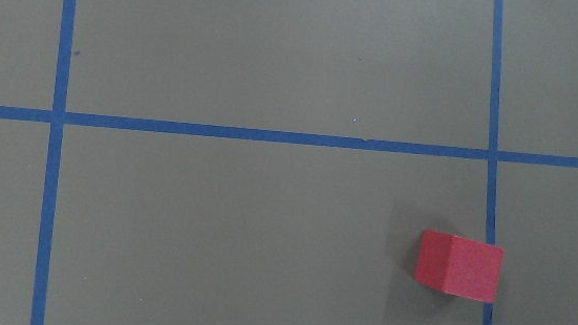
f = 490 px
1. How wide must the gripper open to fit around the block? Answer in centimeters.
4.8 centimetres.
